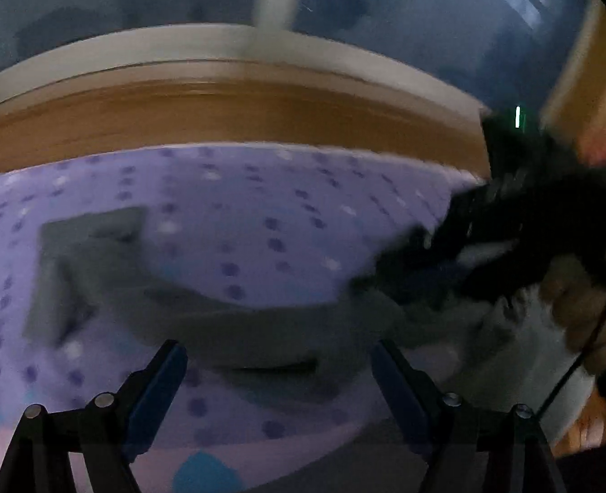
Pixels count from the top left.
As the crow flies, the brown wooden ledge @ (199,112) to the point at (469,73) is 453mm.
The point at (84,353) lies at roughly 122mm from the camera.
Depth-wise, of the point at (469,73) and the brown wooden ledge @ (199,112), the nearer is the brown wooden ledge @ (199,112).
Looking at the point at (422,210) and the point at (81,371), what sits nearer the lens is the point at (81,371).
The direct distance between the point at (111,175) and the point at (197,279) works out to 135mm.
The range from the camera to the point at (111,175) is 203mm.
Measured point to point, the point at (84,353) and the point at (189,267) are 96mm apart.
